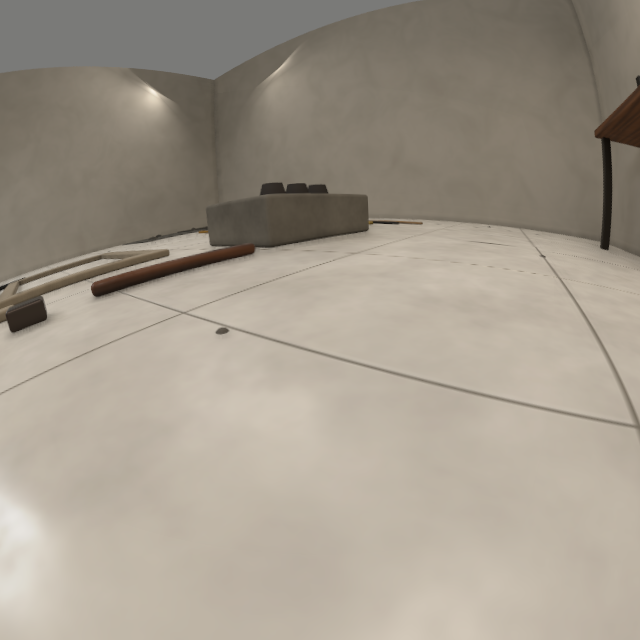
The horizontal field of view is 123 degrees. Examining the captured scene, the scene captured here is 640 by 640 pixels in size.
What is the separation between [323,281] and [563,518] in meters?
0.454

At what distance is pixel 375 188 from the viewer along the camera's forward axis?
2.720m

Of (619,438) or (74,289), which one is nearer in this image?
(619,438)

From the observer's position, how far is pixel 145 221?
125.80 inches

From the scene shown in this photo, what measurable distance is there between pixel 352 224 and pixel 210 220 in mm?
609

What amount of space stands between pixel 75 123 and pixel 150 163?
1179 mm

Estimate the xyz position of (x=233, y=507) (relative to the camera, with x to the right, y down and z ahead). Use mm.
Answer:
(-40, 88, 117)

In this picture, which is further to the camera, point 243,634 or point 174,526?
point 174,526

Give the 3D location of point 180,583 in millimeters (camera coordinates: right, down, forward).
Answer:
(-55, 104, 76)

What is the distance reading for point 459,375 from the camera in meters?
0.210

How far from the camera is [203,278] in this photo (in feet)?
1.935

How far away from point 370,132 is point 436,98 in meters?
0.750

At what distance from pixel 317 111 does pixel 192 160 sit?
193.1 cm

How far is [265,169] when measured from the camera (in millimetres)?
3393

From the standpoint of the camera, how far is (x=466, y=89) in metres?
1.846

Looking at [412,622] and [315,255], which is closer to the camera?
[412,622]

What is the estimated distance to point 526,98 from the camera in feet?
5.189

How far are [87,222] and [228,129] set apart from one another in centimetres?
229.0

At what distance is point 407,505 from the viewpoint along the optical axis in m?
0.114

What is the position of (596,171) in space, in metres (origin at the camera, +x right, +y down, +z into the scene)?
(2.252, -1.210, 1.467)

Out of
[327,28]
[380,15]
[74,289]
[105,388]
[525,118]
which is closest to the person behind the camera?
[105,388]

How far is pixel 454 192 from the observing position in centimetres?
230.3

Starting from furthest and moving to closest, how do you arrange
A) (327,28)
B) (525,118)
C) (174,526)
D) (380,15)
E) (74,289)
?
(327,28)
(380,15)
(525,118)
(74,289)
(174,526)
